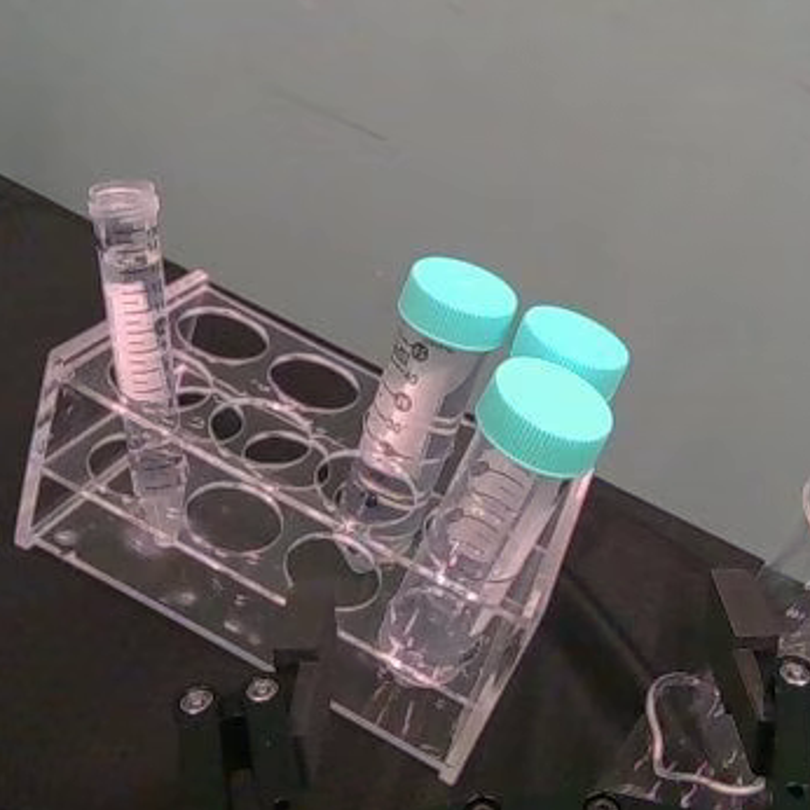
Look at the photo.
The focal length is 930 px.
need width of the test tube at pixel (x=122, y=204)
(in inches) 0.6 inches
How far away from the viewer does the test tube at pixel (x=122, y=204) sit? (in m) 0.248 metres
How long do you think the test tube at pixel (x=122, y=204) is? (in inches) 4.3 inches
